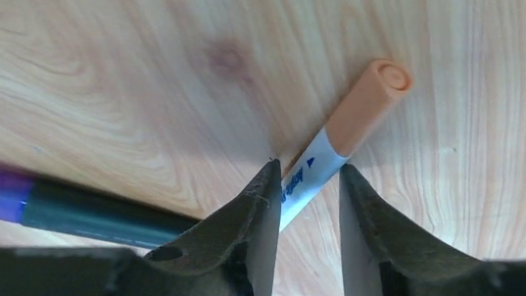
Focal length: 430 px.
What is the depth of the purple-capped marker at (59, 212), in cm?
17.9
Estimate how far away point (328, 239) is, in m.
0.206
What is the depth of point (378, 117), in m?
0.116
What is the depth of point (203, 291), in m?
0.045
